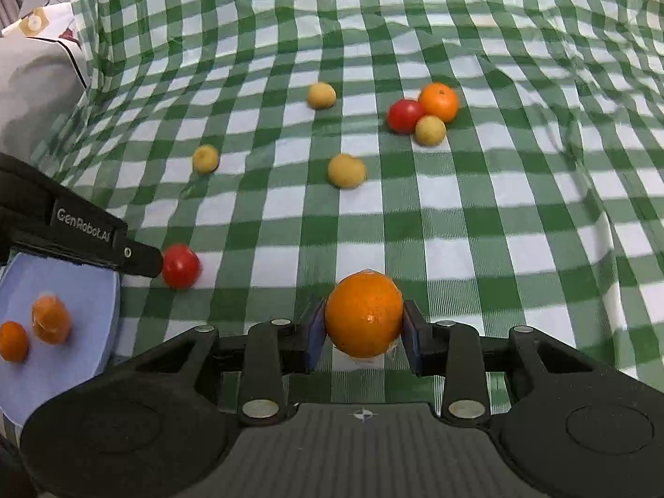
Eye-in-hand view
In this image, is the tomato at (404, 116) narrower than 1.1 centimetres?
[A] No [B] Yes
A
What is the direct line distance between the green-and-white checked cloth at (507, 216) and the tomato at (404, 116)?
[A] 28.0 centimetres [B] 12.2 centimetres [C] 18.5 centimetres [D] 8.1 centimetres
B
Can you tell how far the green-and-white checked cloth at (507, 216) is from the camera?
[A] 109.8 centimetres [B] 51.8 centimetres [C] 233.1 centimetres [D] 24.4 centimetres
D
